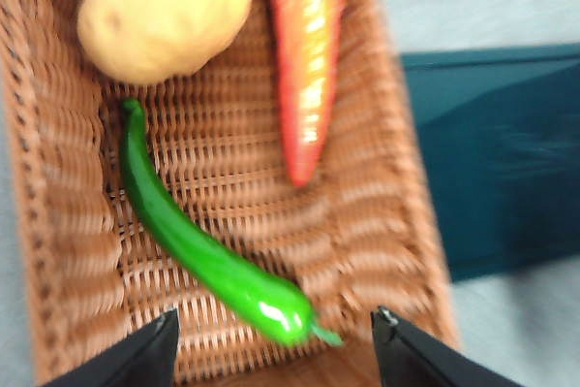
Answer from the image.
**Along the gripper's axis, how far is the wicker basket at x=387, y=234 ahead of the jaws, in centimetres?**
Approximately 11.7 cm.

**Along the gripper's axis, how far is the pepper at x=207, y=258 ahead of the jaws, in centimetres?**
Approximately 9.3 cm.

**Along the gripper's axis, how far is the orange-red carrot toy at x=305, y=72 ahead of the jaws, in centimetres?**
Approximately 15.0 cm.

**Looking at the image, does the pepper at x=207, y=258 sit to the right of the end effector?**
Nope.

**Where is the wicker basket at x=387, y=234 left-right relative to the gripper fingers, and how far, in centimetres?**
Roughly 6.2 cm to the right for the wicker basket at x=387, y=234.

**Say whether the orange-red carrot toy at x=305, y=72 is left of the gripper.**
Nope.

